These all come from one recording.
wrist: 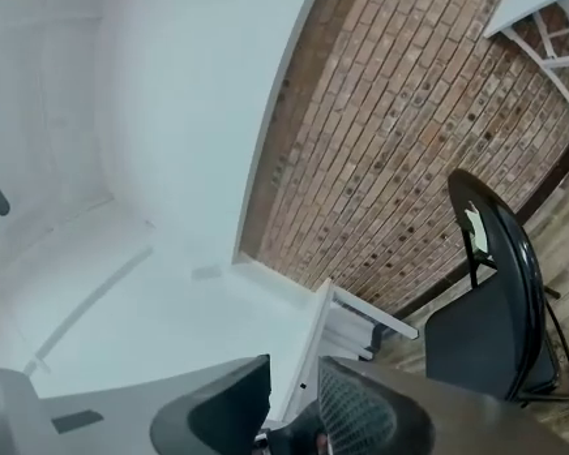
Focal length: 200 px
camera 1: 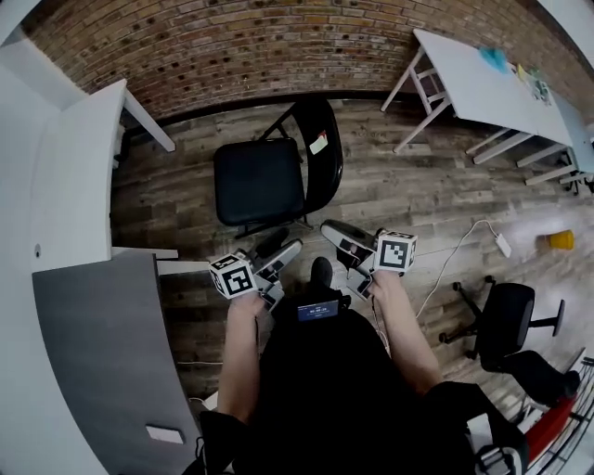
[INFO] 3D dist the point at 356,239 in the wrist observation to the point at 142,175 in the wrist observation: 168.4 cm
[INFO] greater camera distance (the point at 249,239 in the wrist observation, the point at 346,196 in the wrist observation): The point at 249,239 in the wrist observation
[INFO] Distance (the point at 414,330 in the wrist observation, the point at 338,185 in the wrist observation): 104.9 cm
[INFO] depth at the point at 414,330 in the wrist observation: 102.2 cm
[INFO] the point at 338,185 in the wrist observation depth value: 103.9 cm
